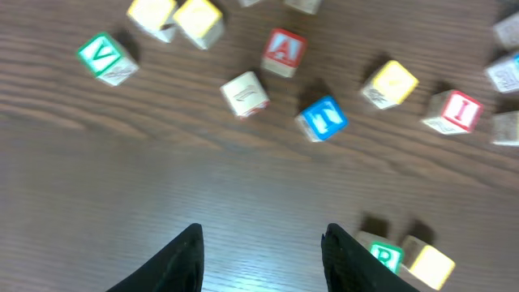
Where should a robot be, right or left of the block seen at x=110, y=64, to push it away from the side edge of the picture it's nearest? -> left
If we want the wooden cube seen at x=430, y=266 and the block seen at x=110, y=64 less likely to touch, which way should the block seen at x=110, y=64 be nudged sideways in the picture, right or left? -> left
